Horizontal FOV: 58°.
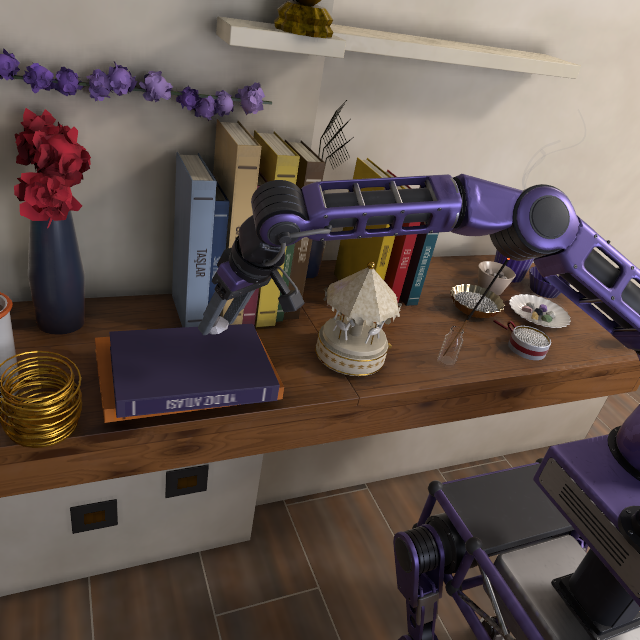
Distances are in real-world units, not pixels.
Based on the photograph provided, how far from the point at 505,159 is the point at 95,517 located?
1382mm

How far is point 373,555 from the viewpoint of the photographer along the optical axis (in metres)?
1.802

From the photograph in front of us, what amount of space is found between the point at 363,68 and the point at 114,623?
148.1cm

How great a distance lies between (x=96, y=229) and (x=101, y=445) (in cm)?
41.6

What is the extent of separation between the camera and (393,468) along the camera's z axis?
80.95 inches

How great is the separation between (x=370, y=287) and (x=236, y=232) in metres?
0.251

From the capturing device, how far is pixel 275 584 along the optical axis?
5.470 ft

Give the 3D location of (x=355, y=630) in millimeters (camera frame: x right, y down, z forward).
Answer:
(98, 853, 1592)

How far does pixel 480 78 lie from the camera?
4.322ft

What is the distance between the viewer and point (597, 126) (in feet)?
4.995

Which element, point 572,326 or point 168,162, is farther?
point 572,326

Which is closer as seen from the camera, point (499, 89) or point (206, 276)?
point (206, 276)

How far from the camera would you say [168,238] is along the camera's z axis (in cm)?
112.7

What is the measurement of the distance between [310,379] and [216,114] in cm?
50.0

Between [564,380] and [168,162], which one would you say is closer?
[168,162]

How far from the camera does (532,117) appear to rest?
4.692 feet

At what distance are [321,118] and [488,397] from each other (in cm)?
67.6

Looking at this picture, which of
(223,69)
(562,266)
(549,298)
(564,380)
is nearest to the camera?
(562,266)

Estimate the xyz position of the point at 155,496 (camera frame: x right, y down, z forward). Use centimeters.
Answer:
(-43.0, 46.2, 151.6)

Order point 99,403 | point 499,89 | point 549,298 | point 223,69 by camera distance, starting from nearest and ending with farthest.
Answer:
1. point 99,403
2. point 223,69
3. point 499,89
4. point 549,298

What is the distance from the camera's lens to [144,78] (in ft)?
3.077

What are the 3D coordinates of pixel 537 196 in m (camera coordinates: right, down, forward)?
(0.286, -0.162, 0.762)

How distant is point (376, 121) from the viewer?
1.282 meters
